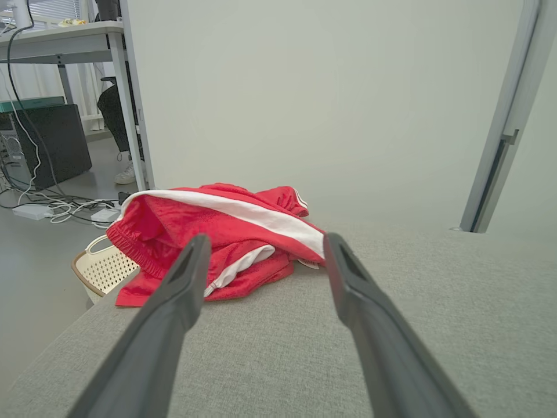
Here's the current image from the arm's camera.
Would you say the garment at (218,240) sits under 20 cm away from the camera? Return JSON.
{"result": false}
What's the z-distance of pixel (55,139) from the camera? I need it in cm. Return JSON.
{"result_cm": 164.4}
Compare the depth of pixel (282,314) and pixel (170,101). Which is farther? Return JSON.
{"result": "pixel (170,101)"}
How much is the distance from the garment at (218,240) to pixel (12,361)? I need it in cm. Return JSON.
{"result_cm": 74.6}
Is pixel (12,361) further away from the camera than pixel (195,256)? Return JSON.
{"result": true}
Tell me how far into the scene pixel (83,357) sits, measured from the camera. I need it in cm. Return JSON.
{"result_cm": 24.3}
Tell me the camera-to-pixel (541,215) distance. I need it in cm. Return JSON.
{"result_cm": 69.4}
